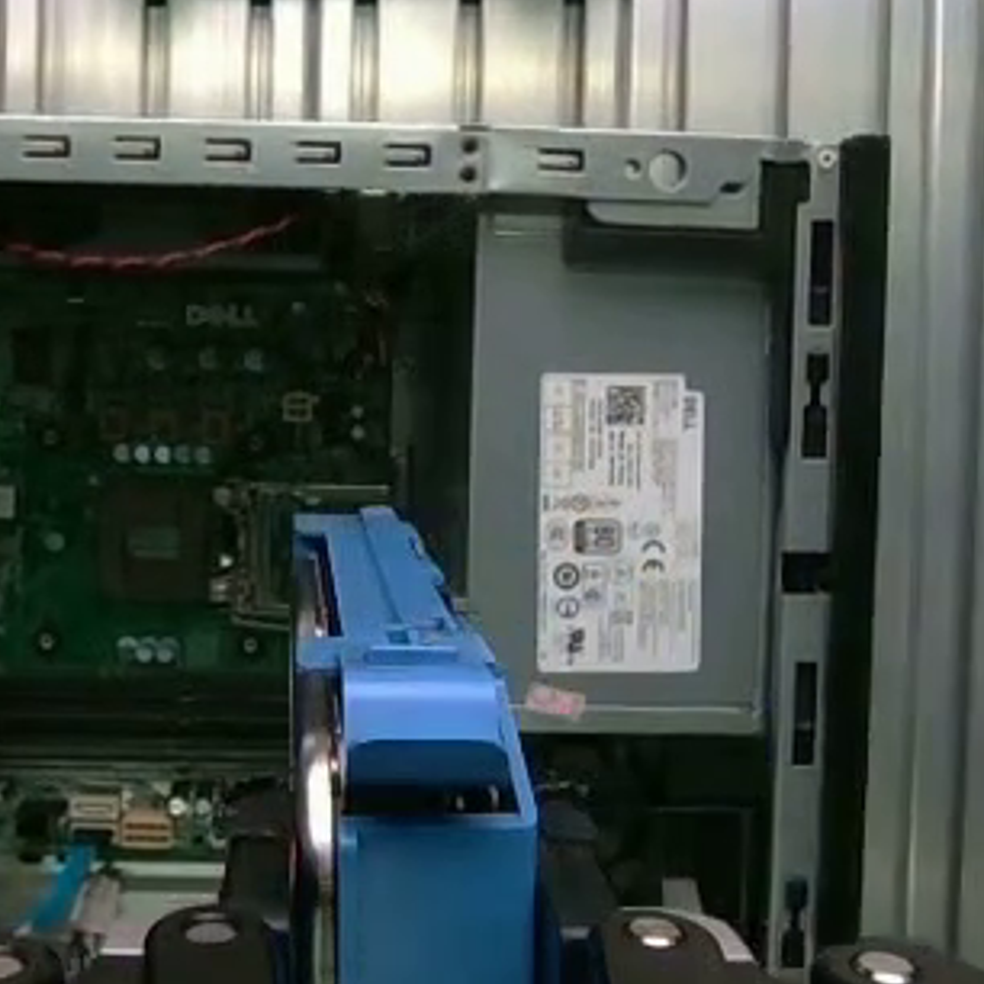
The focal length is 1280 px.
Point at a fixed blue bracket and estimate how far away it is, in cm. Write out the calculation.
Position in the image: (438, 805)
Opposite edges: (341, 801), (530, 779)
Size in the image = sqrt((530 - 341)^2 + (801 - 779)^2) = 190 px
True size ≈ 2.0 cm
Depth = focal length * true size / size in the image = 1280 * 2.0 / 190 = 13.5 cm
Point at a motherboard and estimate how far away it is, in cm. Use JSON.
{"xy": [27, 464], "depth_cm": 46.7}
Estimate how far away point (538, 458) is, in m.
0.330
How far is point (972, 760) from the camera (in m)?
0.496
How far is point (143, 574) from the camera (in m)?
0.468
